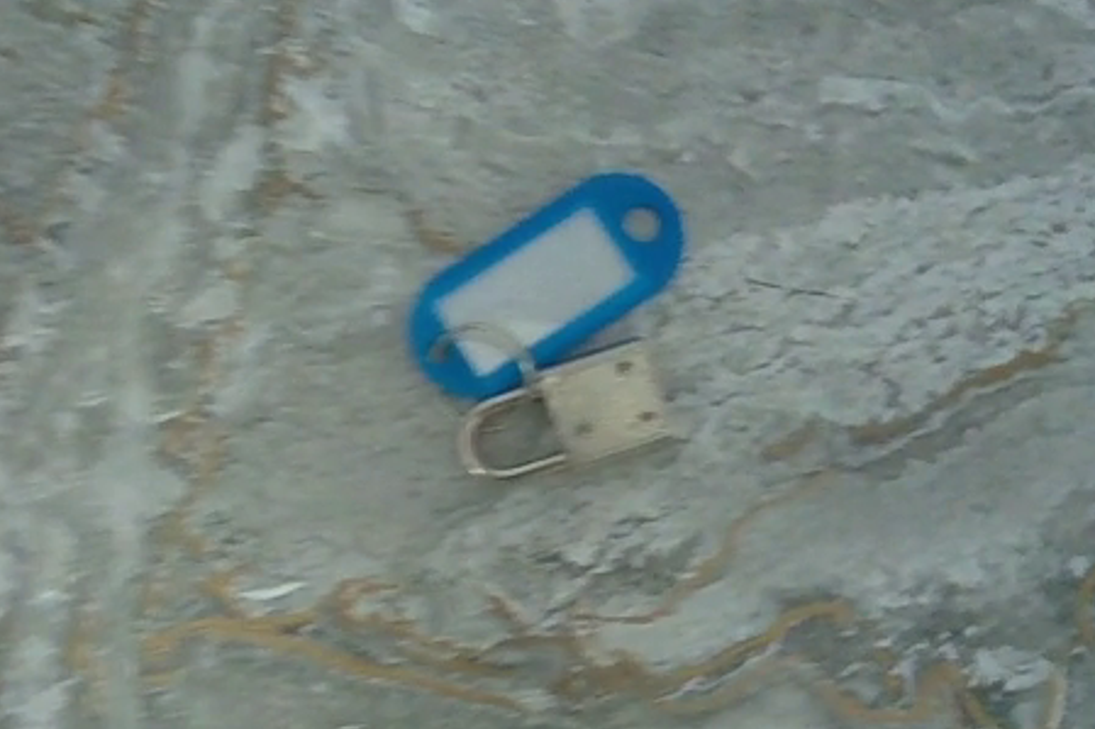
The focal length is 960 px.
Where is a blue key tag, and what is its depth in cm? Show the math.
Position in the image: (574, 266)
Edge pixels: (420, 367), (676, 205)
Size in pixels = sqrt((676 - 420)**2 + (367 - 205)**2) = 303 px
Actual size ~ 4.9 cm
Distance from the camera = focal length * actual size / size in pixels = 960 * 4.9 / 303 = 15.5 cm
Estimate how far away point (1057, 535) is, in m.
0.15
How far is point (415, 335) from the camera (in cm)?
15.7
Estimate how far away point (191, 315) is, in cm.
16.2
